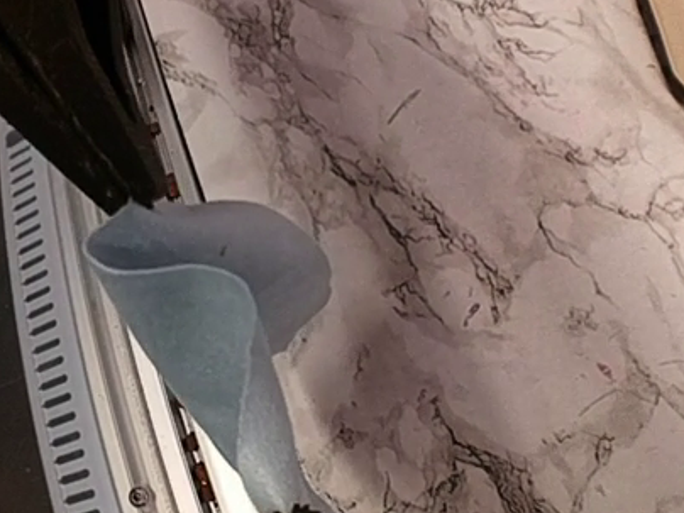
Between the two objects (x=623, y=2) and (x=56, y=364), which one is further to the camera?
(x=623, y=2)

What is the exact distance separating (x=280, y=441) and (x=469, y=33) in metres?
0.306

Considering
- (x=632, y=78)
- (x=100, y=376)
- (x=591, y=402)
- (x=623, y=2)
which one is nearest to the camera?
(x=591, y=402)

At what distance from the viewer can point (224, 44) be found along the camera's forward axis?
1.168 feet

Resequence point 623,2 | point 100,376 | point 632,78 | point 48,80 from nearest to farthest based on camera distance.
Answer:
point 48,80 → point 100,376 → point 632,78 → point 623,2

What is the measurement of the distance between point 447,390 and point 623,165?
15.5 cm

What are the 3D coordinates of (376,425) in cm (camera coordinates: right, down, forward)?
(1.6, 7.6, 25.5)

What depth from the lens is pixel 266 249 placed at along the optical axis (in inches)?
4.18

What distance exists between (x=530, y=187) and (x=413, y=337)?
0.100 meters

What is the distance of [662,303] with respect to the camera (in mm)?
260

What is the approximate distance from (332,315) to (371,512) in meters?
0.094

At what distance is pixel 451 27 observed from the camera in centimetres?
34.0

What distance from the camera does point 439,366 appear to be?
26.3 centimetres

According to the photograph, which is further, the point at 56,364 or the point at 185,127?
the point at 185,127

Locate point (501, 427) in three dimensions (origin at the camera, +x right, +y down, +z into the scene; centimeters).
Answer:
(7.2, 7.6, 24.8)

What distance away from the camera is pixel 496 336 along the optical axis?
0.869 ft

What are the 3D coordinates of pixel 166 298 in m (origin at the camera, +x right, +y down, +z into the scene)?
(-0.030, 0.007, 0.099)

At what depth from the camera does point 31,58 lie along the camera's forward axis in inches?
3.36

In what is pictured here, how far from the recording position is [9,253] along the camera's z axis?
0.316 metres

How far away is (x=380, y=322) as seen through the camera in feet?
0.899

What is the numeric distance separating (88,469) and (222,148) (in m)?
0.190

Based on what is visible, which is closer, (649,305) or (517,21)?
(649,305)

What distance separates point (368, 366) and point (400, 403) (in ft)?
0.075
